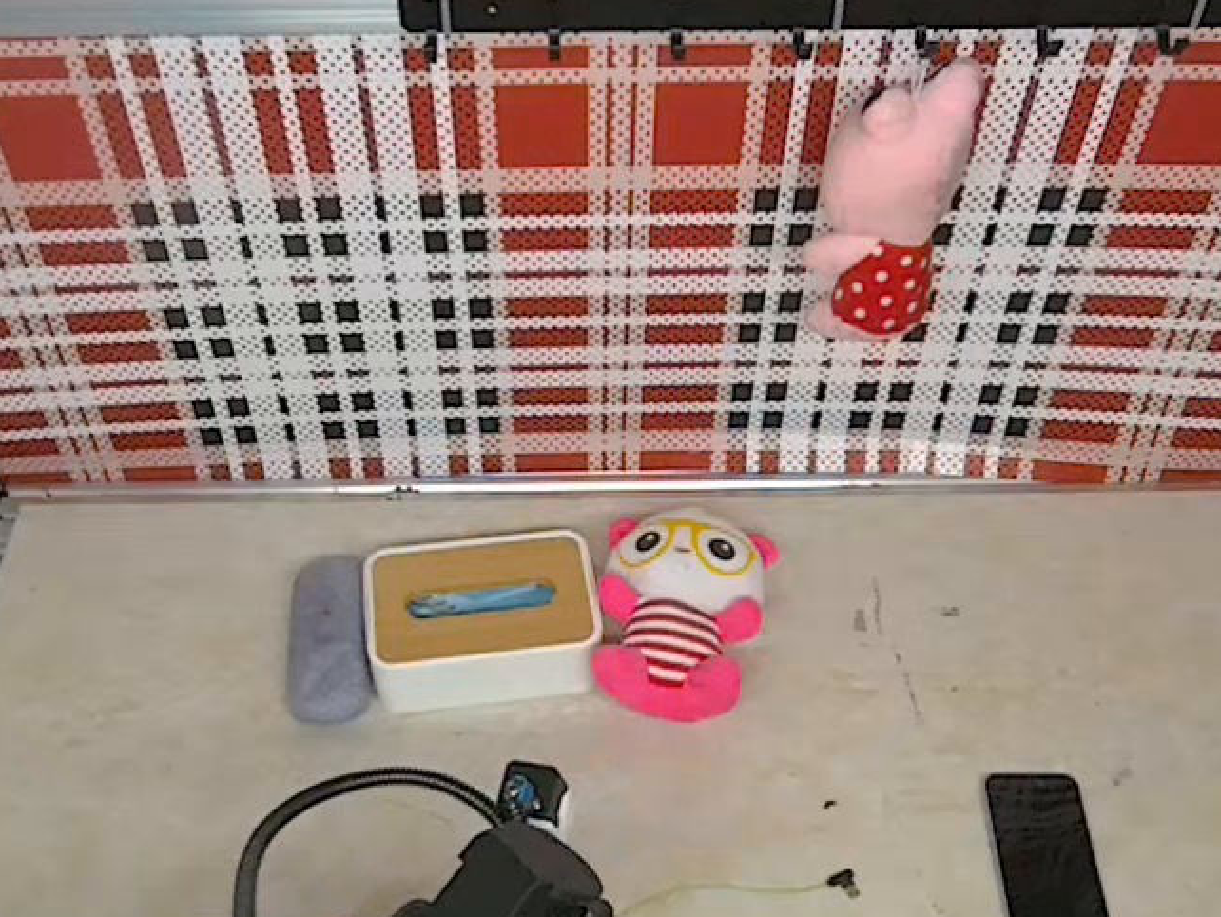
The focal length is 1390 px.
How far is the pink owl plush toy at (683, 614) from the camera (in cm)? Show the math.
Physical size ≈ 18.0 cm
Edge pixels: (674, 724), (692, 504)
Apparent size = sqrt((692 - 674)^2 + (724 - 504)^2) = 221 px
Depth = focal length * physical size / apparent size = 1390 * 18.0 / 221 = 113.2 cm
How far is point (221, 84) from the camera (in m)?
0.979
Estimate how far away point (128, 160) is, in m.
1.028
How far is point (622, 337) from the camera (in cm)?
117.6
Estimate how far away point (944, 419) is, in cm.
124.9
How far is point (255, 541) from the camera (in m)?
1.214
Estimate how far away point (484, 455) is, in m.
1.277
